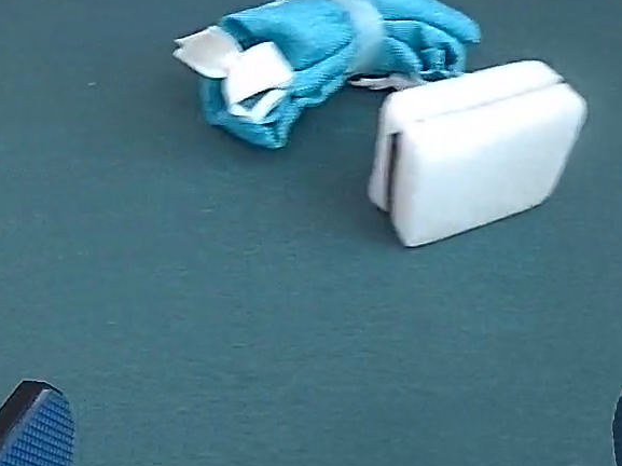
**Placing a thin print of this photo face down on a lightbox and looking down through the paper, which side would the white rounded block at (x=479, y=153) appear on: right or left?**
left

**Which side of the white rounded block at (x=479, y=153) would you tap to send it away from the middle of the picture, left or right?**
left

